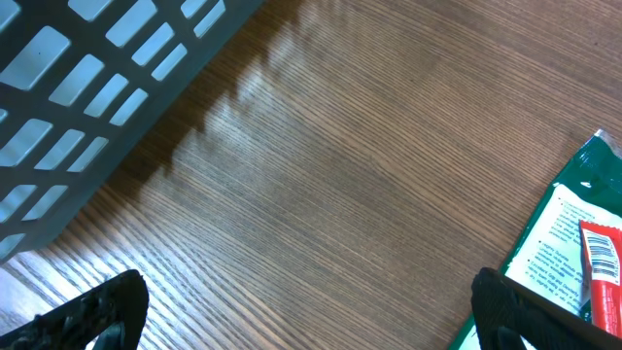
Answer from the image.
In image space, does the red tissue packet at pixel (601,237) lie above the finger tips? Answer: yes
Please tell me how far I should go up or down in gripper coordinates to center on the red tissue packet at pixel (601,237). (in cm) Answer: 5.2 centimetres down
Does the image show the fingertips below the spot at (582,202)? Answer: yes
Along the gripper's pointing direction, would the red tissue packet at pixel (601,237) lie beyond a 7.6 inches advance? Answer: no
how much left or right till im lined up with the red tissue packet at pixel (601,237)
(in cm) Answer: 18.6 centimetres right
